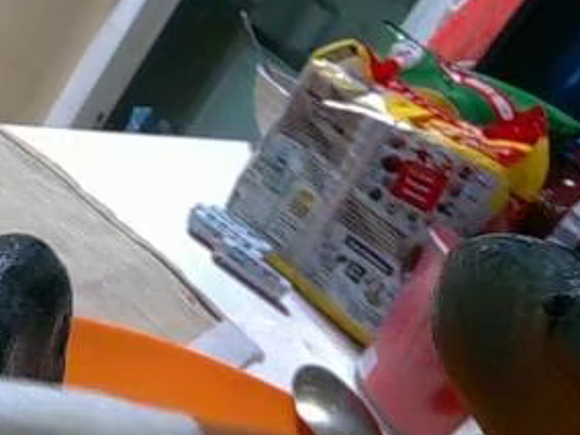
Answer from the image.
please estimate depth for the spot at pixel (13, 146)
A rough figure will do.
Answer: 41cm
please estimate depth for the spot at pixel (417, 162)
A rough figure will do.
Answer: 48cm
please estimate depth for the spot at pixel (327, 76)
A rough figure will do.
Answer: 51cm
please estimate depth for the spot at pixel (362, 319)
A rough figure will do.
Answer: 48cm
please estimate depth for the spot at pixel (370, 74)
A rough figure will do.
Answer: 53cm
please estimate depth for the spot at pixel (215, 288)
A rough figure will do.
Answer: 42cm
